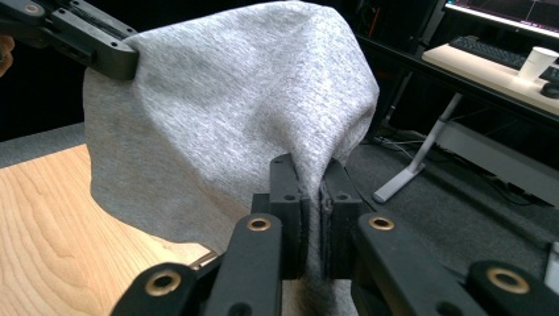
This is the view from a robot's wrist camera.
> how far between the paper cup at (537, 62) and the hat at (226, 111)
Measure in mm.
approx. 1217 mm
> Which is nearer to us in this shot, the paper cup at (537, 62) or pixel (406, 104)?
the paper cup at (537, 62)
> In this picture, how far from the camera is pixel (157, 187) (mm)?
approx. 186 mm
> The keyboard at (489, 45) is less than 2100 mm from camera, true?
yes
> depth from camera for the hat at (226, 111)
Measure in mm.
approx. 152 mm
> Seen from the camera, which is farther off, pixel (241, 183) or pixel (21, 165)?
pixel (21, 165)
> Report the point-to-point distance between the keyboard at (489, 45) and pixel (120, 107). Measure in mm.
approx. 1498 mm
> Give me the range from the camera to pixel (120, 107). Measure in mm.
approx. 171 mm
